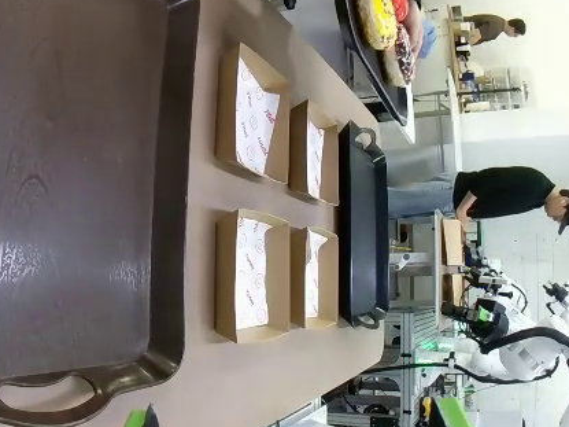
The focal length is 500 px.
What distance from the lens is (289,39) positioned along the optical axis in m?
0.743

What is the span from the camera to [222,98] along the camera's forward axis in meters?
0.552

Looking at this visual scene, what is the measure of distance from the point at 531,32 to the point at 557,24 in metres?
0.262

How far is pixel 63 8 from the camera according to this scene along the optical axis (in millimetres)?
346

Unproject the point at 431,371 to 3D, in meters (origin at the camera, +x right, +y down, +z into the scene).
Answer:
(0.748, 0.802, 2.374)

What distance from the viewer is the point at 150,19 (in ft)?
1.450

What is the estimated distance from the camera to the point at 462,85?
382.6 centimetres

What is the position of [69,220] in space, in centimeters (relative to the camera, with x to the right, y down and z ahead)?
(-16.1, 0.3, 34.8)

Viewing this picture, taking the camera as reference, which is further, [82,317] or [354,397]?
[354,397]

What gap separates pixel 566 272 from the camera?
3612mm

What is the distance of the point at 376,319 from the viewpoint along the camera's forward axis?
3.374 ft

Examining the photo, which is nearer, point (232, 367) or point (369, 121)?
point (232, 367)

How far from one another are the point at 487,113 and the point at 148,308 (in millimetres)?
3635

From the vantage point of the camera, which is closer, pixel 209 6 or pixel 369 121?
pixel 209 6

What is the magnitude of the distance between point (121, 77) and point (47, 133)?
9.9 centimetres

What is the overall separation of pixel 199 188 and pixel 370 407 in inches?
85.83

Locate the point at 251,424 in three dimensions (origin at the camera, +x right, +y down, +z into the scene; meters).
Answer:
(-0.042, 0.255, 0.566)

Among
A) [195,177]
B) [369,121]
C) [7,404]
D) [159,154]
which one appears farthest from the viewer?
[369,121]

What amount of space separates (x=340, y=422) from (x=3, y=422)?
2353 mm

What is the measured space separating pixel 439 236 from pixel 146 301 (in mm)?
1996

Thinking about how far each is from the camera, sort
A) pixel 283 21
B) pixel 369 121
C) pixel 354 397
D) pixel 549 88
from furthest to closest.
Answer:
pixel 549 88 → pixel 354 397 → pixel 369 121 → pixel 283 21

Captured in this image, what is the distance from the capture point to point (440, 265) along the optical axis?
2.259 meters

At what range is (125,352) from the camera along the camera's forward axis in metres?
0.389
